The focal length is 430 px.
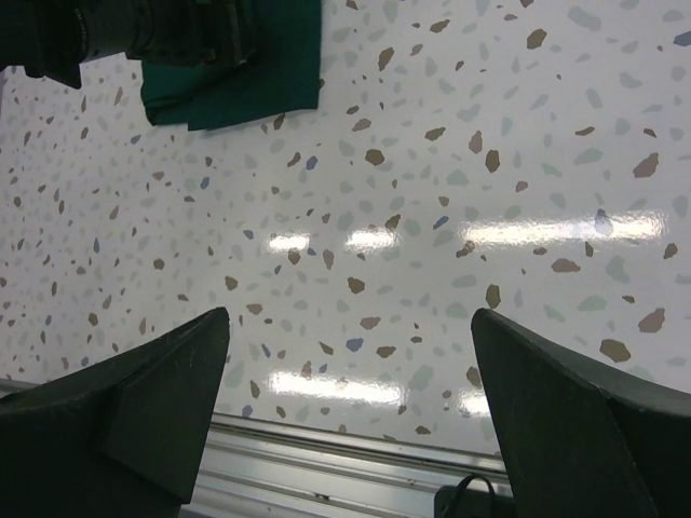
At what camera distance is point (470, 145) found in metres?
0.382

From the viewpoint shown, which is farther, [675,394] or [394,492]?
[394,492]

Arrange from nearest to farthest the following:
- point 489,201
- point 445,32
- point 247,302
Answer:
point 489,201 < point 445,32 < point 247,302

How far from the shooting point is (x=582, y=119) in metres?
0.346

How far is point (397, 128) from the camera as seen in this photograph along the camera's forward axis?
0.411 metres

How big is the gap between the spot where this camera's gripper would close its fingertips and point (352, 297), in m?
0.266

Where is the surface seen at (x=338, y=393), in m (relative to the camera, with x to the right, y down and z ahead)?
(-0.015, 0.124, 0.413)

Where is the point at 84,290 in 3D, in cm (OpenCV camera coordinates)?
(-36.9, 3.4, 57.6)

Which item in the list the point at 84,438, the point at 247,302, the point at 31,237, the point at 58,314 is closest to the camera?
the point at 84,438

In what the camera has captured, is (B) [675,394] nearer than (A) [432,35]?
Yes

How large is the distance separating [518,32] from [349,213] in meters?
0.222

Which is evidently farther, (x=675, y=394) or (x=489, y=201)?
(x=489, y=201)

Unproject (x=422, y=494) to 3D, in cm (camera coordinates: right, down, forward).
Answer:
(6.1, 20.3, 37.3)

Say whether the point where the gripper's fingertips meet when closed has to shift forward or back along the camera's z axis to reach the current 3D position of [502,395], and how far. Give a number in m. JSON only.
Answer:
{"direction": "back", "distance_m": 0.030}

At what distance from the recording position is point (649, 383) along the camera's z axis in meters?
0.081

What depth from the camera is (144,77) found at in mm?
528

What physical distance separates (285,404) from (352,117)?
301 millimetres

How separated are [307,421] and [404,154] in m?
0.279

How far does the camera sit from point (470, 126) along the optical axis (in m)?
0.383

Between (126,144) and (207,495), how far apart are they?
45.4 centimetres

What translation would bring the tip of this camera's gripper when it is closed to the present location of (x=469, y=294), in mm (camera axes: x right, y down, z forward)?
(102, 7, 222)

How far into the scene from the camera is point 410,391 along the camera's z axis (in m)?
0.384

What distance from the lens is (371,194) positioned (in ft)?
1.366

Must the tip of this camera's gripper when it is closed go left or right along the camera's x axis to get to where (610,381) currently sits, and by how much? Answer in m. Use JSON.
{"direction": "right", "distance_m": 0.051}

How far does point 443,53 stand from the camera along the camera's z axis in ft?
1.309

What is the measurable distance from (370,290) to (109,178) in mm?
413

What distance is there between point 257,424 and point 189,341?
0.369 m
